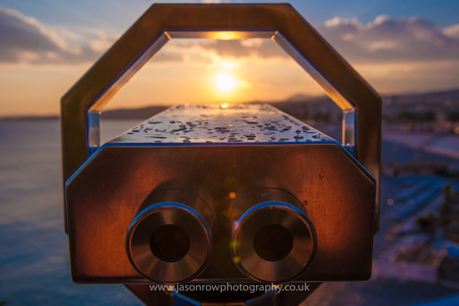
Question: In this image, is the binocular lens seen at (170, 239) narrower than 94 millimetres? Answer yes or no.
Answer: Yes

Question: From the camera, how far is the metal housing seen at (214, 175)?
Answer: The range from the camera to the metal housing seen at (214, 175) is 228 millimetres.

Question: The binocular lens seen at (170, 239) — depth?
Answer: The binocular lens seen at (170, 239) is at a depth of 210 millimetres.

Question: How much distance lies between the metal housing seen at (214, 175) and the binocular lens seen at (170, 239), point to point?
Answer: The metal housing seen at (214, 175) and the binocular lens seen at (170, 239) are 48 millimetres apart.

